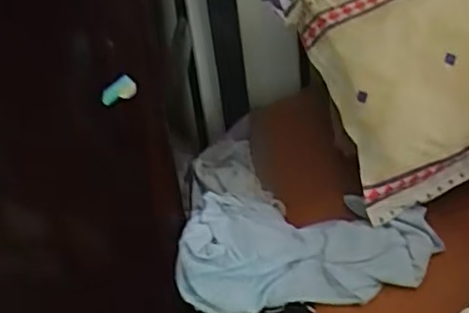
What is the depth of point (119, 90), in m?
0.680
